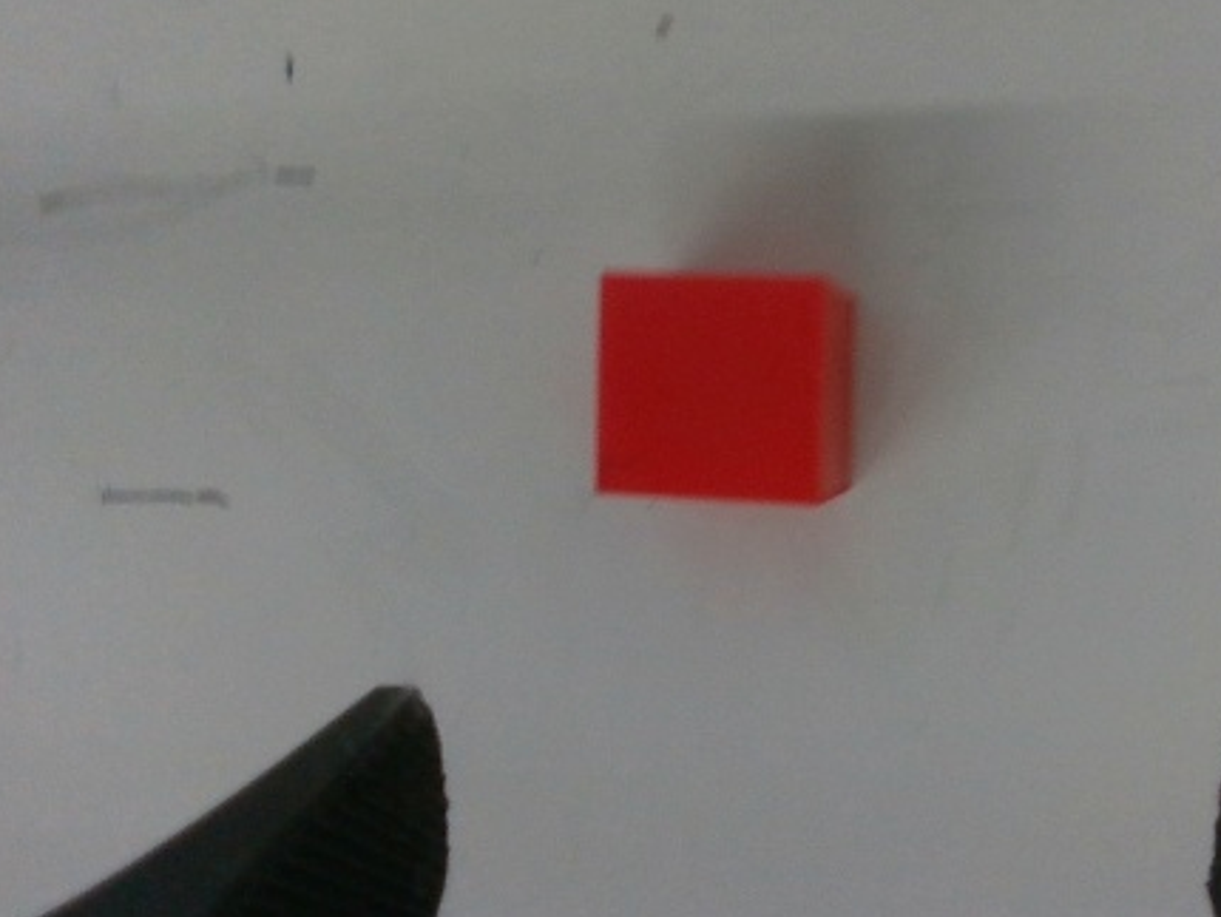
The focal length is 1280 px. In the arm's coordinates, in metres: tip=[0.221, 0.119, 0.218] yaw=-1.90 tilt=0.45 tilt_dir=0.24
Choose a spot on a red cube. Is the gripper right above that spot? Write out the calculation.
Red cube: pixel (725, 344)
Going straight down, the gripper lands at: (996, 590)
Error right in the image ≈ -0.049 m
Error up in the image ≈ 0.054 m
Image right, in the arm's axes = (cos(yaw), sin(yaw)) = (cos(-1.90), sin(-1.90)) = (-0.323, -0.946)
Image up, in the arm's axes = (-sin(yaw), cos(yaw)) = (0.946, -0.323)
Move = error right × image right + error up × image up = -0.049 × (-0.323, -0.946) + 0.054 × (0.946, -0.323) = (0.067, 0.029) m
Goal = tip + move = (0.221, 0.119) + (0.067, 0.029) = (0.288, 0.148) m
Distance to move = √(0.067² + 0.029²) = 0.073 m
Lined up (within 0.02 m)? 0.073 ≥ 0.02, so no
